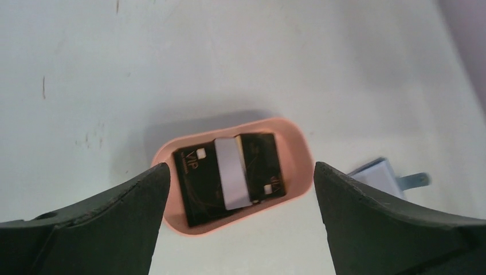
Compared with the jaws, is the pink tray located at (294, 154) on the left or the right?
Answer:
right
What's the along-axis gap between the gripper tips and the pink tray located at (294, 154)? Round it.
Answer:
I'd say 0.11 m.
